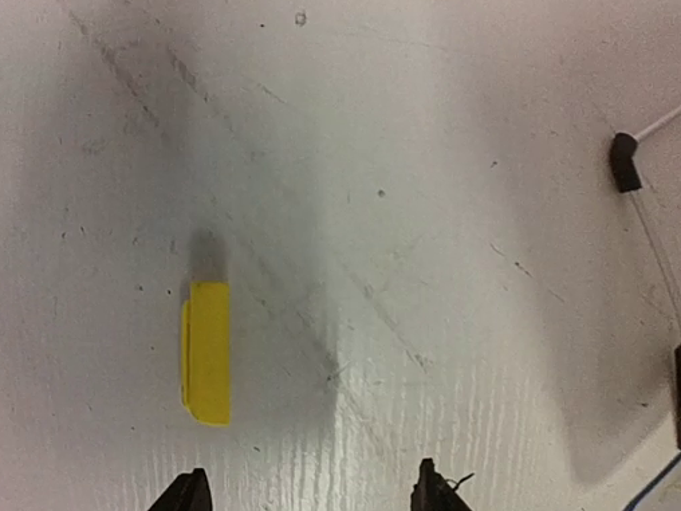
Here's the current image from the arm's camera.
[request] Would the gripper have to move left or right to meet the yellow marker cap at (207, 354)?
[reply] left
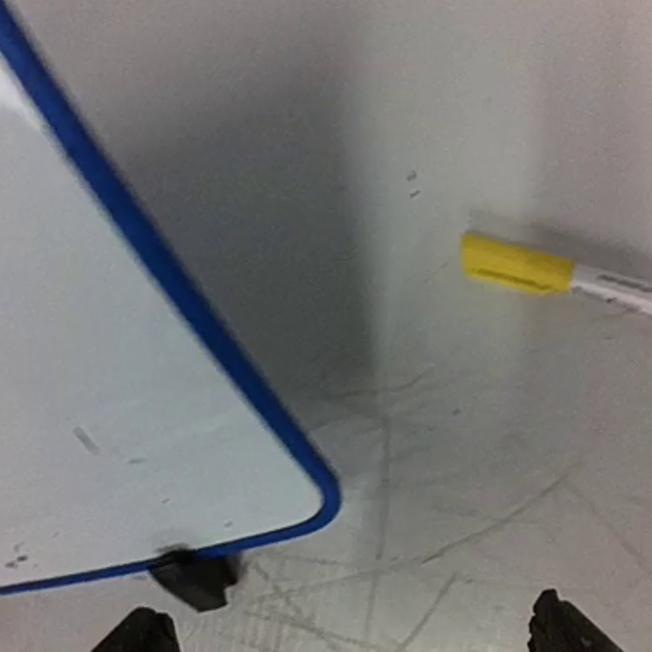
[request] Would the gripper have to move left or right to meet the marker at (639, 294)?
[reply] right
